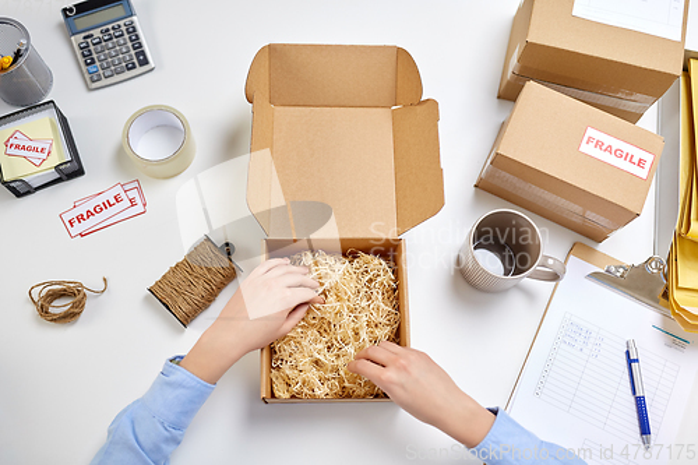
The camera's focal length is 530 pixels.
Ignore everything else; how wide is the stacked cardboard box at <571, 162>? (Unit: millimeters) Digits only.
184
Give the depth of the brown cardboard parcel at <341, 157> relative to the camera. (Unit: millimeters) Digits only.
664
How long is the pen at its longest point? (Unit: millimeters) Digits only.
134
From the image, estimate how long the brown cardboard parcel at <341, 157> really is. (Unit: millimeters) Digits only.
436
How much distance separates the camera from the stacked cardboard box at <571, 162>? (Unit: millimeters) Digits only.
610
